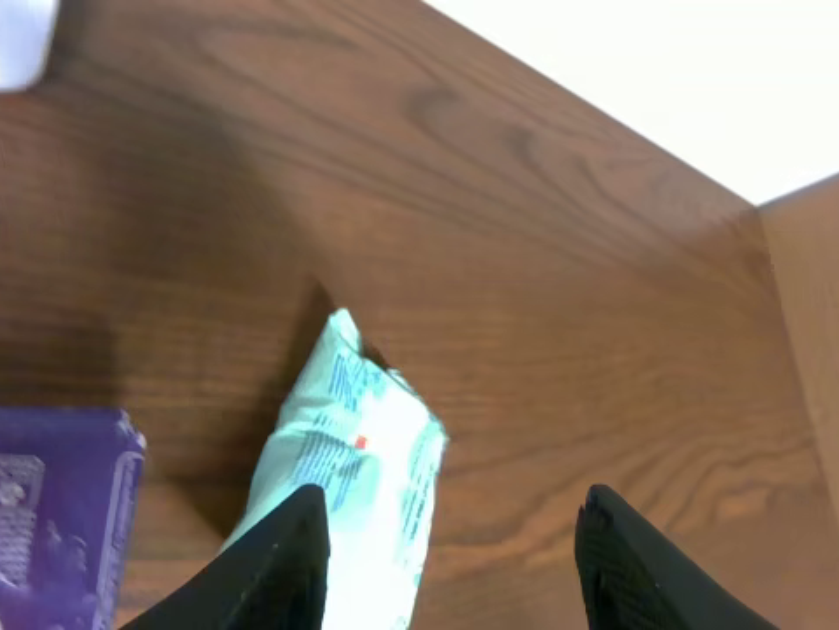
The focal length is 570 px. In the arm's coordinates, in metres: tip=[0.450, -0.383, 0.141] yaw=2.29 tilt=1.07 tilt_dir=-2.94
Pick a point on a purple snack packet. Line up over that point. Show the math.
Purple snack packet: at (13, 480)
Where the gripper would land: (162, 534)
Error right in the picture: about -0.051 m
Error up in the picture: about 0.009 m
Picture right, in the arm's axes = (cos(yaw), sin(yaw)) = (cos(2.29), sin(2.29)) = (-0.659, 0.752)
Picture up, in the arm's axes = (-sin(yaw), cos(yaw)) = (-0.752, -0.659)
Move = error right * picture right + error up * picture up = -0.051 * (-0.659, 0.752) + 0.009 * (-0.752, -0.659) = (0.027, -0.044) m
Target = tip + move = (0.450, -0.383) + (0.027, -0.044) = (0.477, -0.427) m
Length of the move = sqrt(0.027^2 + (-0.044)^2) = 0.052 m
Lined up before the move (within 0.02 m)? 0.052 >= 0.02, so no
